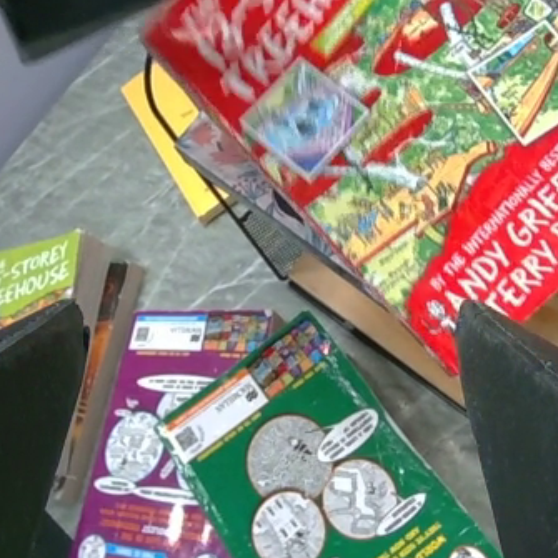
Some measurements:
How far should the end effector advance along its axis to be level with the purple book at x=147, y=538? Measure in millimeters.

Estimated 42 mm.

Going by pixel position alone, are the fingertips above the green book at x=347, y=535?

Yep.

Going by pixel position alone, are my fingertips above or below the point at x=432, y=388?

The fingertips appear above the point at x=432, y=388 in the camera image.

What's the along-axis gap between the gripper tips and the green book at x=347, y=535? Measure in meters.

I'd say 0.030 m.

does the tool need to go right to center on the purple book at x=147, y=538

nope

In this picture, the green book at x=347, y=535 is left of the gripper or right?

Right.

